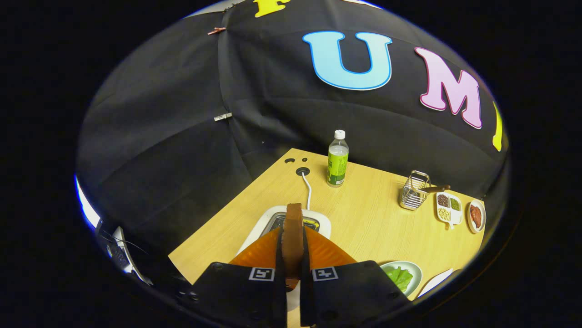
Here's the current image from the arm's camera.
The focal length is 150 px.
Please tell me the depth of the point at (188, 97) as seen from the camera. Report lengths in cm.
Approximately 48.1 centimeters.
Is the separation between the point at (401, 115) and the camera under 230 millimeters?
No.
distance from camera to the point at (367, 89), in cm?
About 42.0 centimeters from the camera.
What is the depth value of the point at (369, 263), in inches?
I'd say 2.5 inches.
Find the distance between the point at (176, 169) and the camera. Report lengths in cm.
It's about 53.3 centimeters away.
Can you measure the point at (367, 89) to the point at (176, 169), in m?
Best guess: 0.886 meters.
